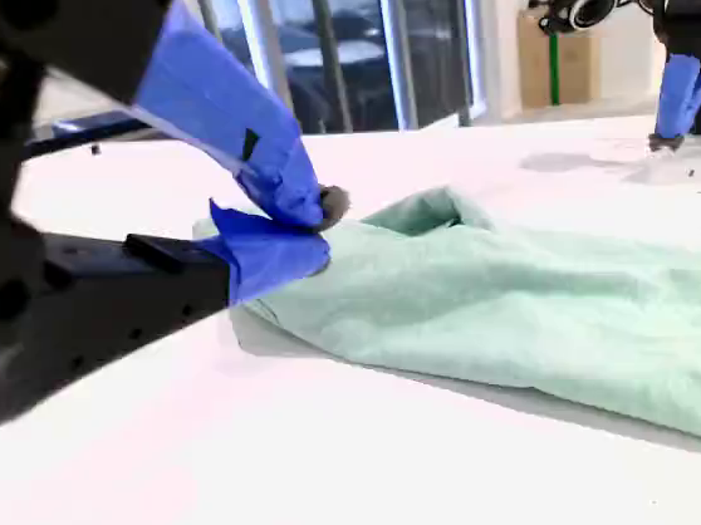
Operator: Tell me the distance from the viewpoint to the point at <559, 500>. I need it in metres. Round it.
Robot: Around 0.13 m.
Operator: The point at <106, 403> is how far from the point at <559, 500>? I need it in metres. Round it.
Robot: Around 0.16 m.
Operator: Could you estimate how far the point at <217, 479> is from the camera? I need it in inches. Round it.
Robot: Around 6 in.
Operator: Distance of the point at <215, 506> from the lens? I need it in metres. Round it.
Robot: Around 0.15 m.
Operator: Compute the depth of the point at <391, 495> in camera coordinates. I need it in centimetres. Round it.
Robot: Around 14 cm.
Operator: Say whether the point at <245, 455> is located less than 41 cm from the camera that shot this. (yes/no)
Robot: Yes.
